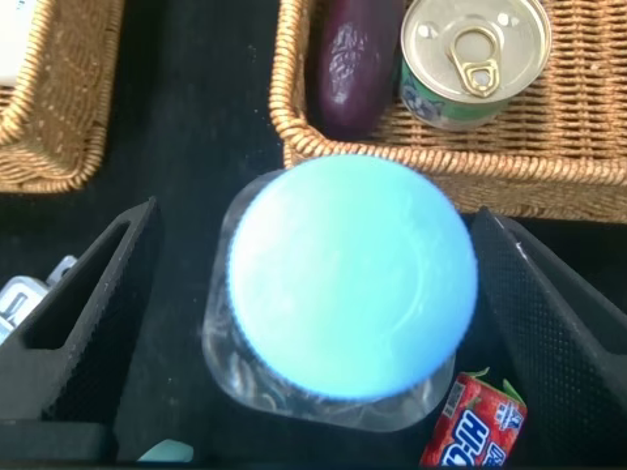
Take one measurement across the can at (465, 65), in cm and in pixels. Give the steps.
True size ≈ 6.3 cm
Edge pixels: (402, 65), (544, 65)
Size in the image = 544 − 402 = 142 px
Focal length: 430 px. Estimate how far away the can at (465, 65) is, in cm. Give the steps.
Distance = focal length × true size / size in the image = 430 × 6.3 / 142 = 19.1 cm
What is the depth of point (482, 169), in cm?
16.0
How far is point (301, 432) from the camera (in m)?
0.209
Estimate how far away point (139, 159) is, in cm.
24.2
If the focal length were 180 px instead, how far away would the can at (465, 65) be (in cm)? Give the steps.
Distance = focal length × true size / size in the image = 180 × 6.3 / 142 = 8.0 cm
